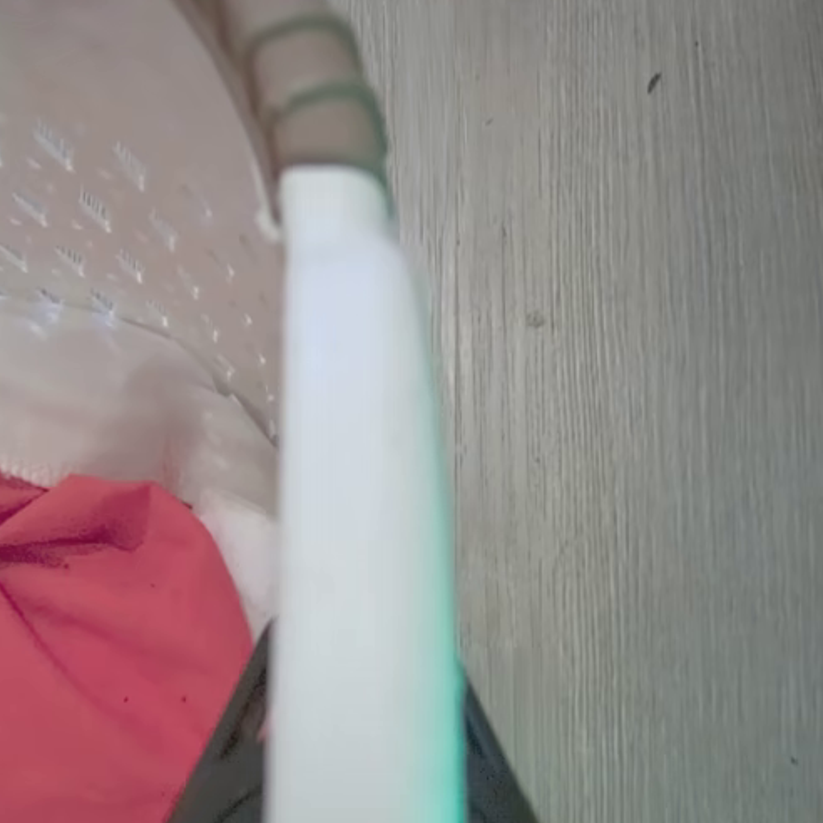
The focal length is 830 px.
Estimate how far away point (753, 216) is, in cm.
26.5
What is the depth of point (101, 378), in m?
0.183
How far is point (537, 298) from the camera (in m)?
0.274
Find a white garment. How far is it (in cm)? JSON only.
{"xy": [46, 388], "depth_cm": 18.0}
